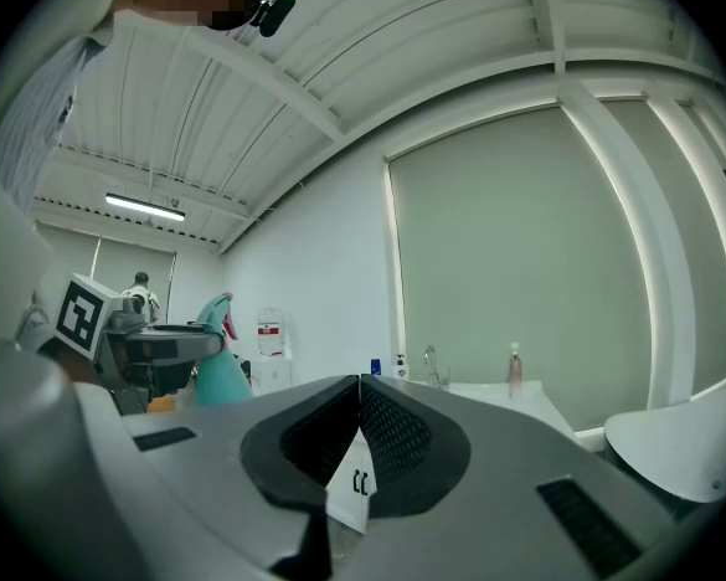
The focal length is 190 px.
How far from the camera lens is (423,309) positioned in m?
1.18

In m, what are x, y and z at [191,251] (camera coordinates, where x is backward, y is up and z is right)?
(-3.356, 0.872, -3.951)

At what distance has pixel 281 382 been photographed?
1.56 meters

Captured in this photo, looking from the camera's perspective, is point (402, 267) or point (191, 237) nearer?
point (402, 267)

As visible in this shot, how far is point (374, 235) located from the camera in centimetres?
127.2

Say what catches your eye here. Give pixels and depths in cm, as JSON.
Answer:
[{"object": "spray bottle", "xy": [217, 370], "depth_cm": 17.9}]

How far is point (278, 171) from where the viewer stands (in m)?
1.94

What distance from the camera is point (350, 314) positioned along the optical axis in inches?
51.75

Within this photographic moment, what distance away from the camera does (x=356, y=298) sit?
1302 mm

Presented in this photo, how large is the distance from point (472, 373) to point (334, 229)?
145.1 cm

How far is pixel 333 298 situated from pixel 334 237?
0.51 metres

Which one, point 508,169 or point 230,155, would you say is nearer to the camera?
point 508,169

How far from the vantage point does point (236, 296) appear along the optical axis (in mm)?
2968

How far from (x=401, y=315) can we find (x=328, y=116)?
1.73 metres

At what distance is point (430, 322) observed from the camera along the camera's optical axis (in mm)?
1147

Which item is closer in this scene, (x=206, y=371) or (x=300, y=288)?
(x=206, y=371)

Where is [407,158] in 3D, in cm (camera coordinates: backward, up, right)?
(-137.0, 112.4, 38.6)

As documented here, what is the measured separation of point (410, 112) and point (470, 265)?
139.0 centimetres
